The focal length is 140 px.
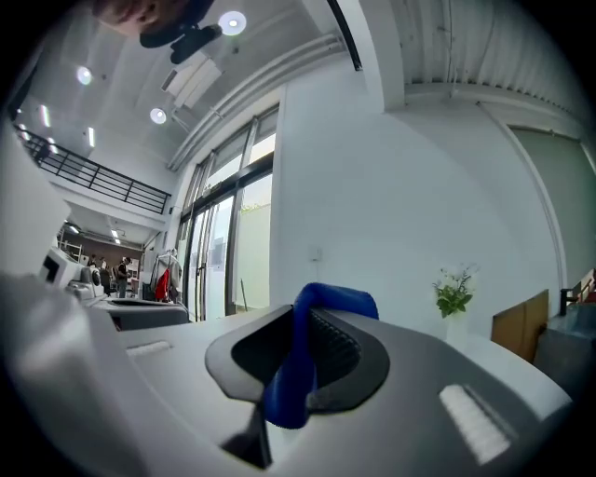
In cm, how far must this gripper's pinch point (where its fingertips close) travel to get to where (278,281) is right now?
92.0

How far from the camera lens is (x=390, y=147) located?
79.8 cm

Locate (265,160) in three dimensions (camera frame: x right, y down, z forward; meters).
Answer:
(-0.475, -1.058, 1.772)

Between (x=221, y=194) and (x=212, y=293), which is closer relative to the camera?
(x=212, y=293)

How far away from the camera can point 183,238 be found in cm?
293.2

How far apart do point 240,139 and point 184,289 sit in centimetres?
362.4

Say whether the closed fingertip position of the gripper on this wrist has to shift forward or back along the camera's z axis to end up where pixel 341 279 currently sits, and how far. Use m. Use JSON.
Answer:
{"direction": "forward", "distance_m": 0.691}

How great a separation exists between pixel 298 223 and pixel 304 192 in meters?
0.25

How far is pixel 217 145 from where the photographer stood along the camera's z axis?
10.530 ft

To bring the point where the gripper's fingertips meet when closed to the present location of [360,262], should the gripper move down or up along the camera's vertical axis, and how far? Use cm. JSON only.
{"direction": "down", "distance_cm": 8.7}

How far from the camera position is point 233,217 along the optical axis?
1.87m

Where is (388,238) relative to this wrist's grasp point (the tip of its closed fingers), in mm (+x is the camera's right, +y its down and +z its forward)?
(500, -47, 610)

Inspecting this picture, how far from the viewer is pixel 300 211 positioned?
3.405ft

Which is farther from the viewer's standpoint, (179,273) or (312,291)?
(179,273)

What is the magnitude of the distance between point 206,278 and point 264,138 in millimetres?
2682

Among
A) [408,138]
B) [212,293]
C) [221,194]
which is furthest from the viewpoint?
[221,194]

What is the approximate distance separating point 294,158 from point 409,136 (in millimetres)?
955

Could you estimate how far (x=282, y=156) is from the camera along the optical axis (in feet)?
4.21

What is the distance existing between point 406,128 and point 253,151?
2.35m

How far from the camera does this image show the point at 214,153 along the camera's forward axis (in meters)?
3.34

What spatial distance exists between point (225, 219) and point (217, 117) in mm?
2874

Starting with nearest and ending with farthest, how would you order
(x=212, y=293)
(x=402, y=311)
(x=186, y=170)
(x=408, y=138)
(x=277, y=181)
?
1. (x=402, y=311)
2. (x=408, y=138)
3. (x=277, y=181)
4. (x=212, y=293)
5. (x=186, y=170)

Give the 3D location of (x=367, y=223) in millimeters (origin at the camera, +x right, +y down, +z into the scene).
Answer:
(397, -87, 793)

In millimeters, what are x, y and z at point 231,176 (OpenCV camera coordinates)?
(-1156, -1025, 2123)

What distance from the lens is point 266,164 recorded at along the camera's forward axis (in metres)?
1.74

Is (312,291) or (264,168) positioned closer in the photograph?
(312,291)

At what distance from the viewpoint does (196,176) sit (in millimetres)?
3644
